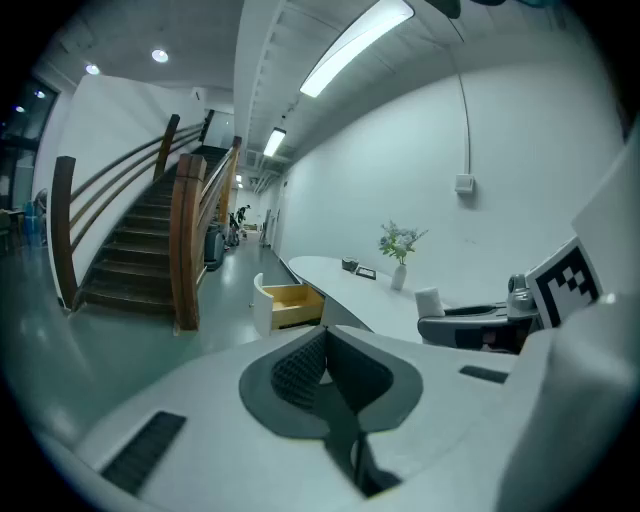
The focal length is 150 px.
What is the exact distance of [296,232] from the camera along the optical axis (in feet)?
7.926

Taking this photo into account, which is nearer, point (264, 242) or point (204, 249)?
point (204, 249)

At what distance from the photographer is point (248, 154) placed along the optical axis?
3.137m

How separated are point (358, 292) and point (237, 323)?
1.194 m

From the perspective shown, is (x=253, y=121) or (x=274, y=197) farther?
(x=274, y=197)

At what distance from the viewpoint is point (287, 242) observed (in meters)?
2.796

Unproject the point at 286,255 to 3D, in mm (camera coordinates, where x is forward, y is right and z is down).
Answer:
(2763, -680, 37)

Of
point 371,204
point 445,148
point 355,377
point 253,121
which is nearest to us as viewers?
point 355,377

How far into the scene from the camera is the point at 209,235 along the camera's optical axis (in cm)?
183.9

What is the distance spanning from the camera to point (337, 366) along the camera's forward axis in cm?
8.7

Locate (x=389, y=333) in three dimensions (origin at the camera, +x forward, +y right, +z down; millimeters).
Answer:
(349, 173, 209)

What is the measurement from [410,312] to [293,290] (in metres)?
0.599

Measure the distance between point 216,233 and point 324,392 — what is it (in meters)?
2.293

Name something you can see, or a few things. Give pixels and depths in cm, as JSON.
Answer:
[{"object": "drawer", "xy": [285, 303], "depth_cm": 81.6}]

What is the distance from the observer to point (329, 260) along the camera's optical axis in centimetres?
103.2

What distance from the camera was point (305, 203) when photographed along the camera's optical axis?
7.297 ft

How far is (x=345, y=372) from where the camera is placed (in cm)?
8.0

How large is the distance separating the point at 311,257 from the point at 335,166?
1.187 m
